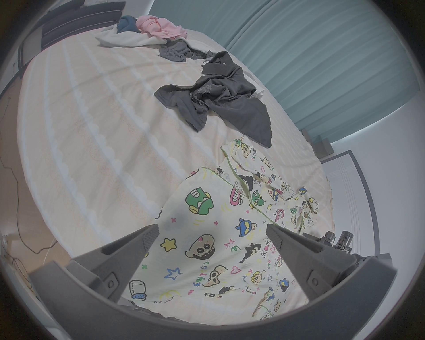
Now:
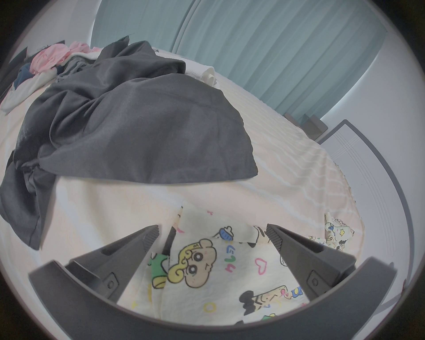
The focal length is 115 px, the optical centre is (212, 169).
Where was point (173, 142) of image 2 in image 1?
[250, 121]
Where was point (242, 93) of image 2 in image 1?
[273, 103]
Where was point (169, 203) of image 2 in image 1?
[245, 139]
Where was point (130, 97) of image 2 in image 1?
[244, 103]
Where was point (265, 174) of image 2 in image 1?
[273, 151]
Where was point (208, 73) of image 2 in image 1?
[261, 92]
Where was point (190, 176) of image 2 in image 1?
[251, 134]
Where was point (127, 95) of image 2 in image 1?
[244, 102]
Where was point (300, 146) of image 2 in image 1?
[301, 153]
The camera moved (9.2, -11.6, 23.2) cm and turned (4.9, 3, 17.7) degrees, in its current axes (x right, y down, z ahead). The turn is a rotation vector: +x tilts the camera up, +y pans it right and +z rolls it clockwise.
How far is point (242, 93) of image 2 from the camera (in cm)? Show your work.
Match in image 1: (273, 103)
Lens distortion: too large to triangulate
Depth ≈ 59.4 cm
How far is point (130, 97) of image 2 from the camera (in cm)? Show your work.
Match in image 1: (244, 103)
Lens distortion: too large to triangulate
Depth ≈ 7.8 cm
